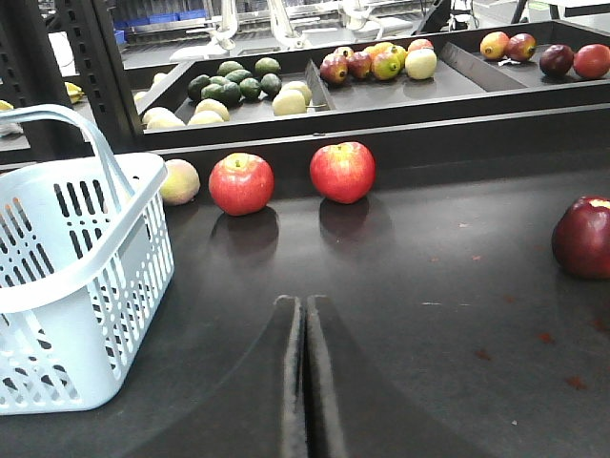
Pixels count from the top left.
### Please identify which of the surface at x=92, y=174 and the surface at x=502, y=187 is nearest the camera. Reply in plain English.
Checking the surface at x=92, y=174 against the surface at x=502, y=187, the one with less depth is the surface at x=92, y=174.

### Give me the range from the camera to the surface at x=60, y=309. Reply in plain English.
Relative to the camera, the surface at x=60, y=309 sits at a depth of 36.0 centimeters.

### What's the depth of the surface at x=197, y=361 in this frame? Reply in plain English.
Measured from the camera, the surface at x=197, y=361 is 46.6 centimeters away.

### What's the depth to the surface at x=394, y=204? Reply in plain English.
Relative to the camera, the surface at x=394, y=204 sits at a depth of 71.0 centimeters.

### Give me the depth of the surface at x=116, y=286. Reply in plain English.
The distance between the lens and the surface at x=116, y=286 is 42.5 centimeters.

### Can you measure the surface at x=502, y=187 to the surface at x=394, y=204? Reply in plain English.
The actual distance between the surface at x=502, y=187 and the surface at x=394, y=204 is close to 16.6 centimeters.

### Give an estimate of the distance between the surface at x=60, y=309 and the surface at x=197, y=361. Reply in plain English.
The distance from the surface at x=60, y=309 to the surface at x=197, y=361 is 15.1 centimeters.

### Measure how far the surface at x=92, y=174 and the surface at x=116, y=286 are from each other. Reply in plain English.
Between the surface at x=92, y=174 and the surface at x=116, y=286, the distance is 20.5 centimeters.

